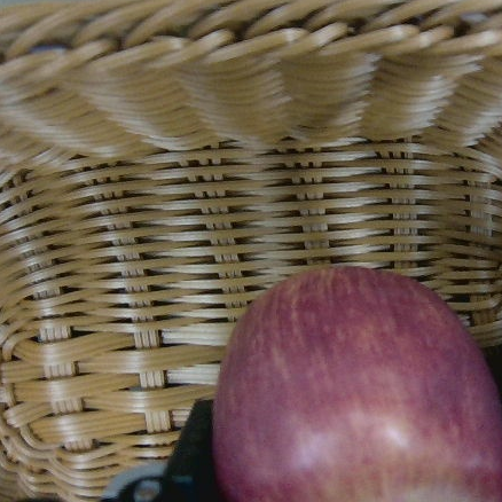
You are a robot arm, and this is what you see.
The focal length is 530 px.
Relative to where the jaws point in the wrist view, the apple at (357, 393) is 24mm up.
